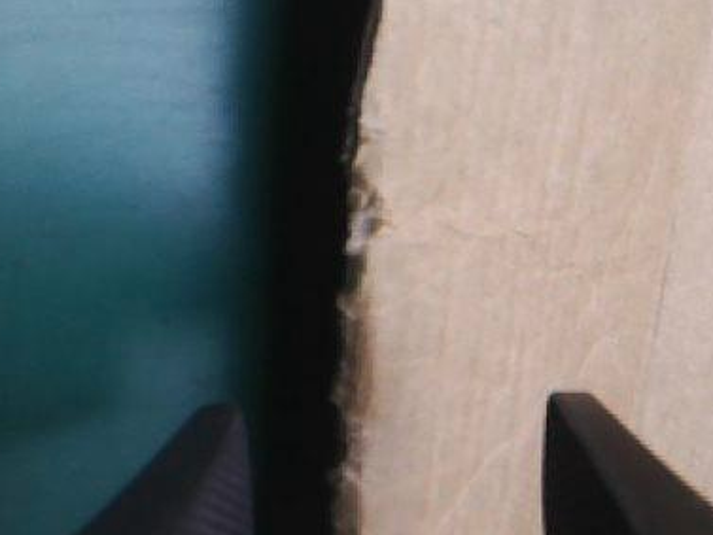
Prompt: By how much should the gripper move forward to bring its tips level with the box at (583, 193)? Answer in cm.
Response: about 6.3 cm

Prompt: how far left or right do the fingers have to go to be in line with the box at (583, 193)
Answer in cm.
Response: right: 3.6 cm

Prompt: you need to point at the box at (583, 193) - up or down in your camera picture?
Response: up

